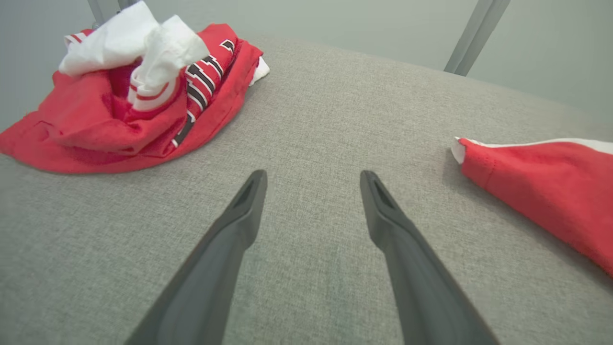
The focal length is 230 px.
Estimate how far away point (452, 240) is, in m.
0.15
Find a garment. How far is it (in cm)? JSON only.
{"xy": [137, 102], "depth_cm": 14.4}
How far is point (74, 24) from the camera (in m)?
0.58
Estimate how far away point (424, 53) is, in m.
0.62
